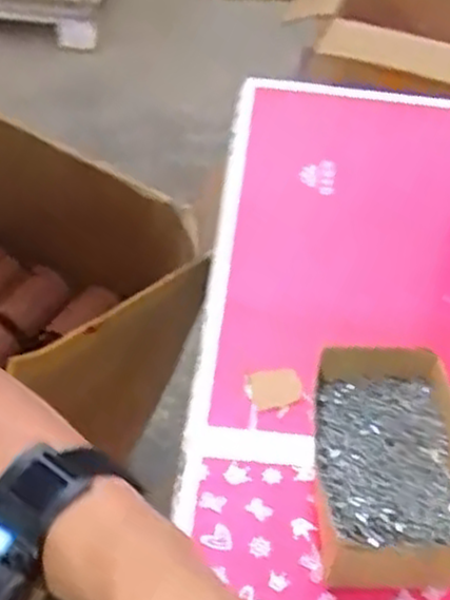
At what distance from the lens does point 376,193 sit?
3.678ft

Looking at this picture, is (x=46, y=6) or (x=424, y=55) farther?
(x=46, y=6)

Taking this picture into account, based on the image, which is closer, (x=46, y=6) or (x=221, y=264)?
(x=221, y=264)

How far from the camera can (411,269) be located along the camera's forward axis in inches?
43.67

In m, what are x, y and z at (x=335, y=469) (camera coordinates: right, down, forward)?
(0.082, 0.125, 0.578)

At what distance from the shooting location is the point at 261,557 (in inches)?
21.52

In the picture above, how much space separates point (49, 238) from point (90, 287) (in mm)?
99

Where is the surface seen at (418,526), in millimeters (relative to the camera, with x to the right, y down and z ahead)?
(136, 159, 542)

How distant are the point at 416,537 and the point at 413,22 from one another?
5.355 feet

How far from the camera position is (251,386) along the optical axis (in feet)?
2.115

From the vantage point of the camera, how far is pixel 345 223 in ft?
3.869

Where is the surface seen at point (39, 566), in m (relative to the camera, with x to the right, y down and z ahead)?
(-0.085, 0.124, 0.375)

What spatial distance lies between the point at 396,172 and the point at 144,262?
360 millimetres

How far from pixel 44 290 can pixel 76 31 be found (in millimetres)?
1338

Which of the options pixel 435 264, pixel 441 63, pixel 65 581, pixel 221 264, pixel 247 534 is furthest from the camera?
pixel 441 63

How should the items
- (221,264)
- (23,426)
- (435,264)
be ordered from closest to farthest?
(23,426), (221,264), (435,264)

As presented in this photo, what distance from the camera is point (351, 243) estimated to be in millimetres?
1184

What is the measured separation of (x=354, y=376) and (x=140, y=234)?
48.2cm

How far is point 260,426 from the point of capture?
24.98 inches

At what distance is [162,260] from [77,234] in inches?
5.92

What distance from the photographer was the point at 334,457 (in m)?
0.584

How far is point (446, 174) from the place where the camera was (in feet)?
3.324

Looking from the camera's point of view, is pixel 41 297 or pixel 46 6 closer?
pixel 41 297
